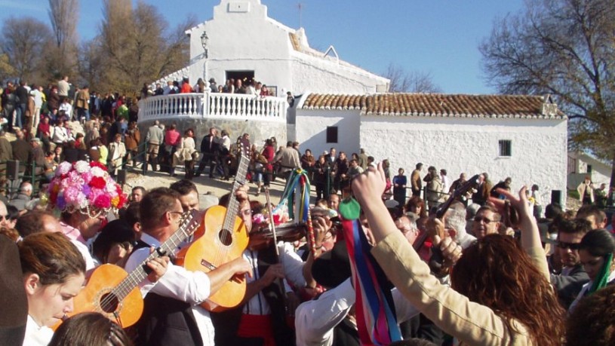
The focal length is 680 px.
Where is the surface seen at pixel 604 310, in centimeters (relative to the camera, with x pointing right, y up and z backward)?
(89, -41, -205)

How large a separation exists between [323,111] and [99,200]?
2499 centimetres

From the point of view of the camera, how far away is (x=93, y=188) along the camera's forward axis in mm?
5289

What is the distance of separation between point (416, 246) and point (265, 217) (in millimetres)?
1929

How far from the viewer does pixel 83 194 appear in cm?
522

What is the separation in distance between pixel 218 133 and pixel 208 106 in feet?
8.90

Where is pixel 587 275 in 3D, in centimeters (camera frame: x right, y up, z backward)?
(191, -70, -467)

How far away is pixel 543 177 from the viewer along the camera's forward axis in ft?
94.4

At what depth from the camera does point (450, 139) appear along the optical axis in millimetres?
28609

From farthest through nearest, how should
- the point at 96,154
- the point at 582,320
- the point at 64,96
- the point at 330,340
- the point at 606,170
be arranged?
the point at 606,170 → the point at 64,96 → the point at 96,154 → the point at 330,340 → the point at 582,320

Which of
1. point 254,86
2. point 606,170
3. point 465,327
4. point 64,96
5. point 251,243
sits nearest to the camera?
point 465,327

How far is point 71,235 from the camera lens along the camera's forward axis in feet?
16.6

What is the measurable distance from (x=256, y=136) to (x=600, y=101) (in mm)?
18317

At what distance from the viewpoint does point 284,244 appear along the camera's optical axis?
5.08m

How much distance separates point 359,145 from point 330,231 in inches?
964

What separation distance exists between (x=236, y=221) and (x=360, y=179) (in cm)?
196

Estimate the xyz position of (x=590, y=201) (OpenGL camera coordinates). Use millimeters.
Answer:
(9585, -971, -23141)

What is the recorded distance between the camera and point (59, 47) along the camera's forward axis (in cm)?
6003

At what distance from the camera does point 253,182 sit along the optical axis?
21.2 metres

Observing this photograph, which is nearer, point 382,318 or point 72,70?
point 382,318

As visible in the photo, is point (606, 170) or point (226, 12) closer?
point (226, 12)

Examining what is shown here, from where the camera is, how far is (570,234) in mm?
5207

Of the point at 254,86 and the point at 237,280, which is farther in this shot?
the point at 254,86
